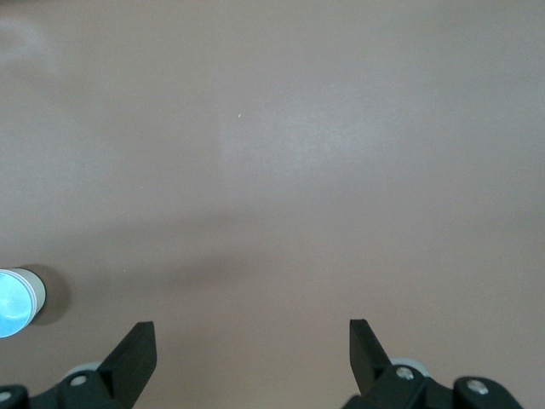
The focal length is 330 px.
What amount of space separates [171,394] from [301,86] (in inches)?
26.08

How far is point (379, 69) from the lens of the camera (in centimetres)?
61.2

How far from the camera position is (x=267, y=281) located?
64.8 cm

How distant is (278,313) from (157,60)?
1.749 feet

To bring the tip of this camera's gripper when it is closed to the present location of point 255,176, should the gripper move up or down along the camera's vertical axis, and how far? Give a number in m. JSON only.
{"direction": "up", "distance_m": 0.115}

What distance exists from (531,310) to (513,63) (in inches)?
19.30

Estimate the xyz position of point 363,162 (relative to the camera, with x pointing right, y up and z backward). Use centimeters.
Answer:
(16.9, 8.3, -62.9)

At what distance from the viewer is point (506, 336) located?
0.67 meters

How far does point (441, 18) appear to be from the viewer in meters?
0.61

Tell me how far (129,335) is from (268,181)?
1.658 feet

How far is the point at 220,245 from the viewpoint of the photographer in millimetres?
640

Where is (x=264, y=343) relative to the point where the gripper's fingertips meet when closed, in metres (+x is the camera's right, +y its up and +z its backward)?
(-0.010, -0.218, -0.497)

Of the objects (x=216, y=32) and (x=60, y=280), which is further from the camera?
(x=60, y=280)

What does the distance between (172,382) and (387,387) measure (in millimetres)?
687

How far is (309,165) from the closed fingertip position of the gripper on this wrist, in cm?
49.0

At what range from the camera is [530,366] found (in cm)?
67.8

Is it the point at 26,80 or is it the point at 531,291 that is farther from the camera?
the point at 531,291

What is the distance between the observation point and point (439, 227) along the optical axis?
64.4cm

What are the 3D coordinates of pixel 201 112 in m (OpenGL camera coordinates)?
(-0.137, 0.175, -0.614)

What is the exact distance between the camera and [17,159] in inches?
24.27

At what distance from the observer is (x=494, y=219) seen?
64.5cm

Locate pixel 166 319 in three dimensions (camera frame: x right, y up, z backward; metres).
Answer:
(-0.215, -0.225, -0.652)

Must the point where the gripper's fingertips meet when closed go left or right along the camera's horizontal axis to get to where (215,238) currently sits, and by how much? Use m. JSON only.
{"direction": "left", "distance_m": 0.103}

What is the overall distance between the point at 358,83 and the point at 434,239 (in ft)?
1.10
